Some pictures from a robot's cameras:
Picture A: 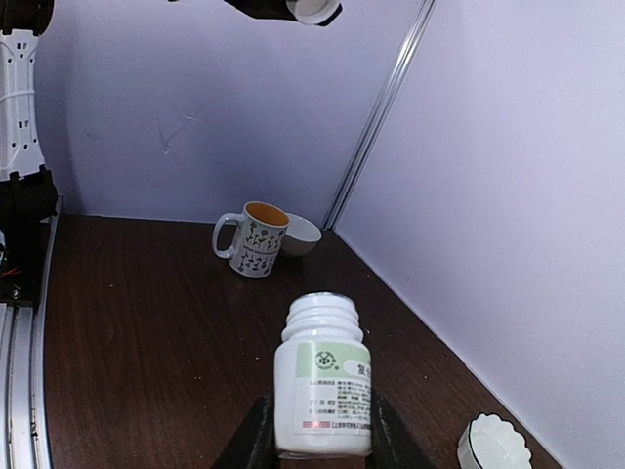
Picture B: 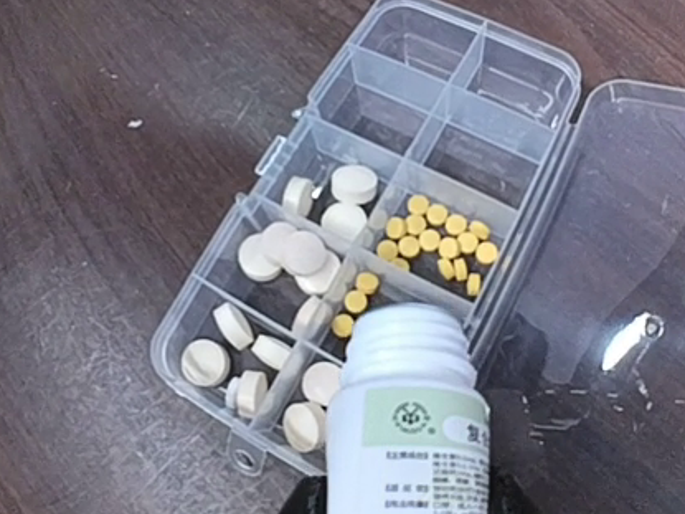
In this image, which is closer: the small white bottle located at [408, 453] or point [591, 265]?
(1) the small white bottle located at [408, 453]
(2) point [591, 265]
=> (1) the small white bottle located at [408, 453]
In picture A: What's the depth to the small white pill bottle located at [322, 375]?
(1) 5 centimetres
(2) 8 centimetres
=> (2) 8 centimetres
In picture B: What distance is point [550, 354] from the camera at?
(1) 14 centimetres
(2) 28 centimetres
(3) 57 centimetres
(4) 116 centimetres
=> (1) 14 centimetres
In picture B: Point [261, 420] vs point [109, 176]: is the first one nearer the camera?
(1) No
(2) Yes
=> (2) Yes
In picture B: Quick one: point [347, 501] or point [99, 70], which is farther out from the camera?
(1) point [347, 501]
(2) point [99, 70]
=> (2) point [99, 70]
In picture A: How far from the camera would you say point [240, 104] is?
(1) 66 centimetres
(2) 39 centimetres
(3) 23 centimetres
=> (1) 66 centimetres
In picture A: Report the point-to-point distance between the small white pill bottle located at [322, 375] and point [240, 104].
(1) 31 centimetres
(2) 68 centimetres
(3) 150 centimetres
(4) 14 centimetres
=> (2) 68 centimetres
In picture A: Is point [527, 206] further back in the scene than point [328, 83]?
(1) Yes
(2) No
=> (2) No
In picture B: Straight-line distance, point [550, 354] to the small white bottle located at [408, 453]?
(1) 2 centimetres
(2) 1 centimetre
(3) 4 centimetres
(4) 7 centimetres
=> (4) 7 centimetres
